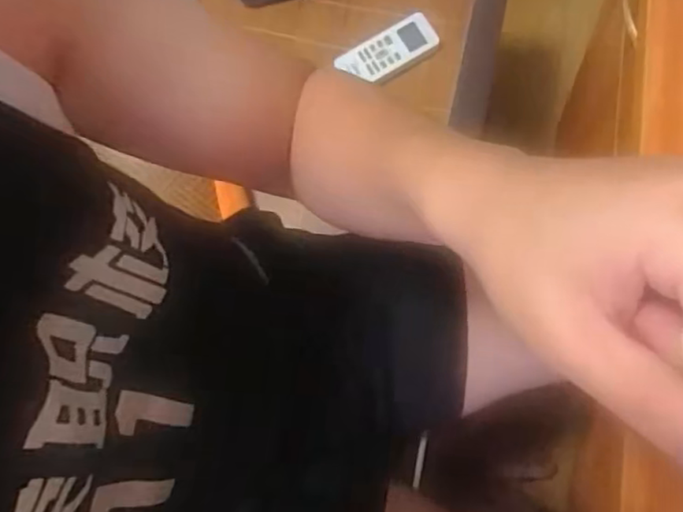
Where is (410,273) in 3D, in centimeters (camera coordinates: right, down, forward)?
(6.9, 1.7, 55.3)

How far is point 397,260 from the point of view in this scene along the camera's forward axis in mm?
565

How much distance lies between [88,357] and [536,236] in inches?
10.39

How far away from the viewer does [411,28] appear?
757 mm

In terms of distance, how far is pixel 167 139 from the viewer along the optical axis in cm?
33.2

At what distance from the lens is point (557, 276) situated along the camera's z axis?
0.17 m

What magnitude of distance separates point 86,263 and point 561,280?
0.785 ft

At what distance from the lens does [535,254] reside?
0.566ft

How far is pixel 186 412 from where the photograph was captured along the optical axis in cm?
43.4

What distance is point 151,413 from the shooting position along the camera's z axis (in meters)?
0.41

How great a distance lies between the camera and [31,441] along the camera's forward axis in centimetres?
30.3

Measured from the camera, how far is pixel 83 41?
278 mm

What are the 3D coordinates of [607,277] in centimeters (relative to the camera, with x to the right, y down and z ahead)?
(7.5, 0.6, 15.6)

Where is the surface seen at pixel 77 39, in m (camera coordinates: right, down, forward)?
(-0.103, -0.088, 0.276)

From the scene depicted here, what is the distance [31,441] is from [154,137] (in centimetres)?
15.3
